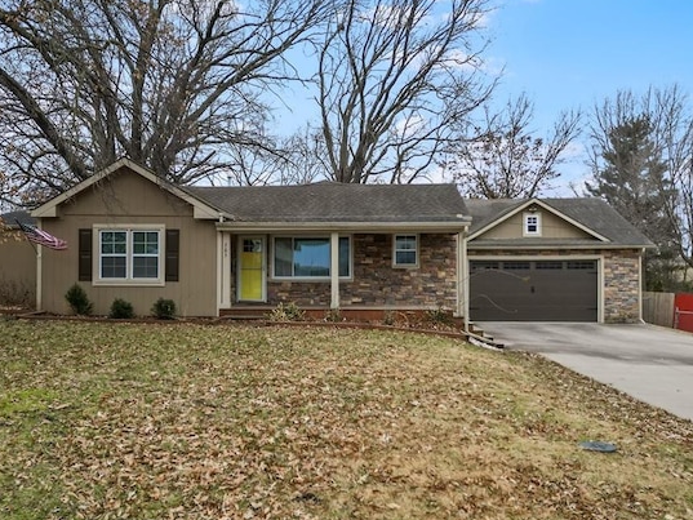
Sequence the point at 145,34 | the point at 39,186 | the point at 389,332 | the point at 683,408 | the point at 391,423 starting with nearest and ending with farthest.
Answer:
the point at 391,423, the point at 683,408, the point at 145,34, the point at 389,332, the point at 39,186

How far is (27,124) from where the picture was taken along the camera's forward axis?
1317 cm

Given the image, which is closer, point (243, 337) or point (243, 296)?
point (243, 337)

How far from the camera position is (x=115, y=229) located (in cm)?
1256

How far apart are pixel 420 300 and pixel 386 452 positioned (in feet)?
33.3

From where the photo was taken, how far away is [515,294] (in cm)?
1713

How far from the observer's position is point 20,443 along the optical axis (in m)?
4.11

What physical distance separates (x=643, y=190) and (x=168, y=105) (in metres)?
27.6

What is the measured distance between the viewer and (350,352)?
8600 mm

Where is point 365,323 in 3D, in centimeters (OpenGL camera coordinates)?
(45, -149, -1234)

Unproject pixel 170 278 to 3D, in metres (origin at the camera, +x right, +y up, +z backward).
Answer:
(-4.25, -0.44, -12.50)

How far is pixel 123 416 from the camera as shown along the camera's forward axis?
4902 mm

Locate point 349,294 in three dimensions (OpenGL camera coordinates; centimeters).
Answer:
(6, -96, -1441)

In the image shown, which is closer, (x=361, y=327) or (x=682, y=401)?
(x=682, y=401)

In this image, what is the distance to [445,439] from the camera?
15.7 feet

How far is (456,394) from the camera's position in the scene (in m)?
6.34

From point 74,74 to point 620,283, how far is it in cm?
1622

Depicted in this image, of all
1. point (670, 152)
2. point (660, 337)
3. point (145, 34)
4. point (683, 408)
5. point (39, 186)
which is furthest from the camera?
point (670, 152)

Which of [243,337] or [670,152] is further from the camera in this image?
[670,152]

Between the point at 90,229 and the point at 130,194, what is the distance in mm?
1310

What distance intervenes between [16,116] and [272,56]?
27.3 feet

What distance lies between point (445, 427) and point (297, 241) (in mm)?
9908

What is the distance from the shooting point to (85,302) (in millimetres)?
12271
